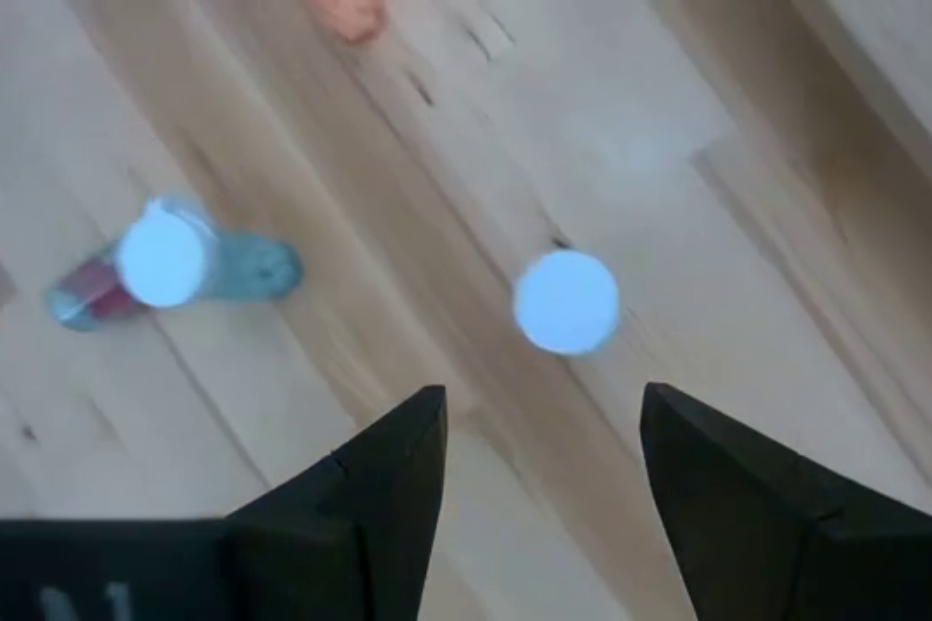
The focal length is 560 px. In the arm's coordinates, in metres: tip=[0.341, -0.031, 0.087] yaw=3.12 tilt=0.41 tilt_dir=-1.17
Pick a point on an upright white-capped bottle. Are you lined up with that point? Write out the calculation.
Upright white-capped bottle: at (565, 302)
Spot straight below the gripper: (568, 369)
Error right in the picture ≈ 0.002 m
Error up in the picture ≈ 0.021 m
Picture right, in the arm's axes = (cos(yaw), sin(yaw)) = (cos(3.12), sin(3.12)) = (-1.000, 0.022)
Picture up, in the arm's axes = (-sin(yaw), cos(yaw)) = (-0.022, -1.000)
Move = error right * picture right + error up * picture up = 0.002 * (-1.000, 0.022) + 0.021 * (-0.022, -1.000) = (-0.002, -0.021) m
Target = tip + move = (0.341, -0.031) + (-0.002, -0.021) = (0.339, -0.052) m
Distance to move = sqrt((-0.002)^2 + (-0.021)^2) = 0.021 m
Lined up (within 0.02 m)? 0.021 >= 0.02, so no
